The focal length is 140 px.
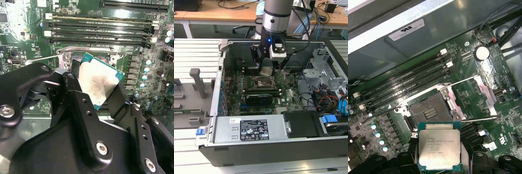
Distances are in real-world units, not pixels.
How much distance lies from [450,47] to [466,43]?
2.6 centimetres

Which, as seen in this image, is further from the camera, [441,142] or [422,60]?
[422,60]

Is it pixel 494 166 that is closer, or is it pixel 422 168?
pixel 494 166

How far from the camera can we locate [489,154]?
24.0 centimetres

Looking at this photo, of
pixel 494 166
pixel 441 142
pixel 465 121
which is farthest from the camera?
pixel 465 121

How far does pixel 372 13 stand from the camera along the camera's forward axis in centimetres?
7.7

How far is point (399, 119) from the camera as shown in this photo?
0.24 m

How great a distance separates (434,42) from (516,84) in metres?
0.16

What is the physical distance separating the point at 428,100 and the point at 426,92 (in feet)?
0.04

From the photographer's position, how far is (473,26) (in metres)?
0.22

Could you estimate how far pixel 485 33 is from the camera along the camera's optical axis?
0.23 m

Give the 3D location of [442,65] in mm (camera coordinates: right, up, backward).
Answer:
(12, 34, -226)

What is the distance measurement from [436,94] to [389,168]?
0.481 ft

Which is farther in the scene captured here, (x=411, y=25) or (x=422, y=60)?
(x=422, y=60)

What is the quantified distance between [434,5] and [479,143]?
0.21m

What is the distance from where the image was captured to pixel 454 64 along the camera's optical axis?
9.03 inches

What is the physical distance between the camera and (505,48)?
24.3 centimetres

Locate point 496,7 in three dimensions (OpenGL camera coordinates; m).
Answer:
(0.075, 0.098, -0.176)

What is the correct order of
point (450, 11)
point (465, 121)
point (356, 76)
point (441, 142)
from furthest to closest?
point (465, 121) → point (356, 76) → point (441, 142) → point (450, 11)

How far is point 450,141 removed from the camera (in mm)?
143

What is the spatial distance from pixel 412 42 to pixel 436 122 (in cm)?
9.0

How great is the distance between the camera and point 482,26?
0.20 meters

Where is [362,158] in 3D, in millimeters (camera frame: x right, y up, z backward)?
(-125, -123, -240)
